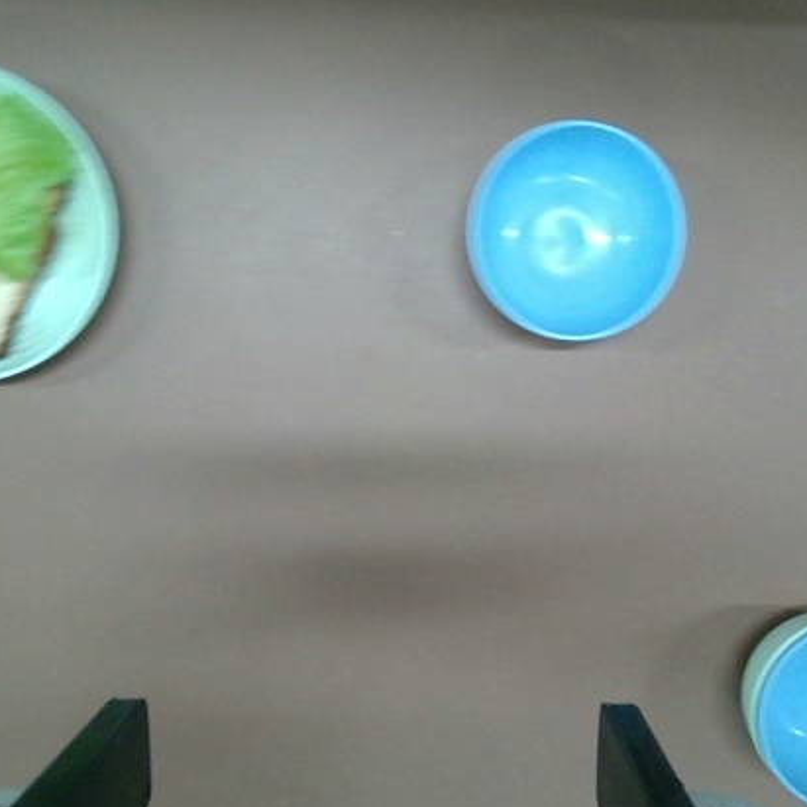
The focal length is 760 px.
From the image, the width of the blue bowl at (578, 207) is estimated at fourteen centimetres.
